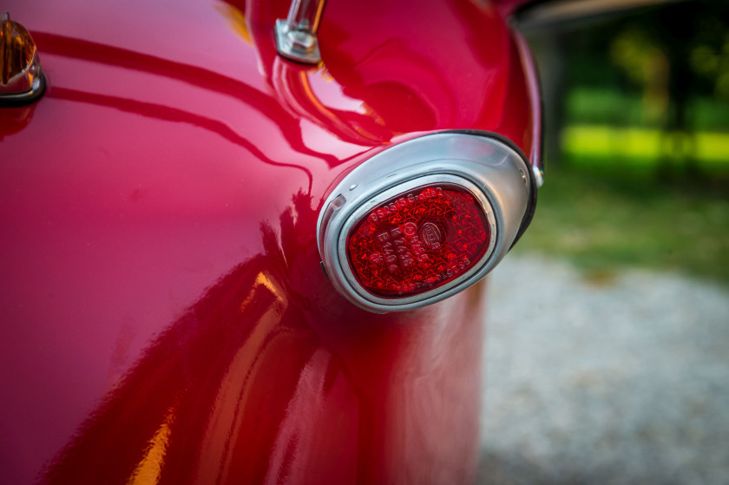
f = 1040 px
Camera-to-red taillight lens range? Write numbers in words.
Twenty-four inches
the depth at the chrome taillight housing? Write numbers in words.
Twenty-three inches
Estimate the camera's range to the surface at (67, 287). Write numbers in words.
Twenty-three inches
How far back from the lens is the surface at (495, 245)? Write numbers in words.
Twenty-four inches
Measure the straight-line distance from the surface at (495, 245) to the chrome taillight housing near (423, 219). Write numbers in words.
Two inches
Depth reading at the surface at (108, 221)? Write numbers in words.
Twenty-four inches
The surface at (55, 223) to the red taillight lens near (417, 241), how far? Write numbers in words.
Eight inches
